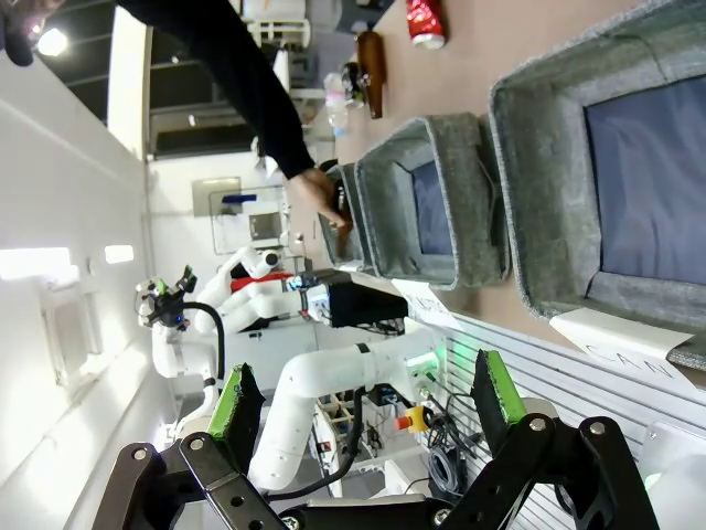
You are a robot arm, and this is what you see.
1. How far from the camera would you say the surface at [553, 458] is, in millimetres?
I'd estimate 91 millimetres.
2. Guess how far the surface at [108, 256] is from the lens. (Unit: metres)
Somewhere near 3.454 metres.
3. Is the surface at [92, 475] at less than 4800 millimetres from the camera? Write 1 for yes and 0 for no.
1
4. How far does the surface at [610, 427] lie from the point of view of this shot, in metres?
I'd estimate 0.087 metres.
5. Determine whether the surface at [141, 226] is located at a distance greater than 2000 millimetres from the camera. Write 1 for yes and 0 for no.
1
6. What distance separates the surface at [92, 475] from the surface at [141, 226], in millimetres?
roughly 3459 millimetres
